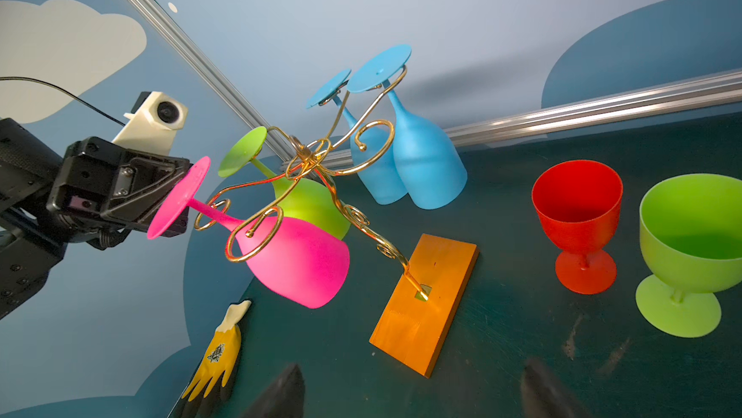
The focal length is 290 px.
**Going 10 centimetres along the direction the fingers point: short of the red cup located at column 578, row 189 still? Reply YES or NO.**
YES

**The red cup — left of the gripper or not? Reply YES or NO.**
NO

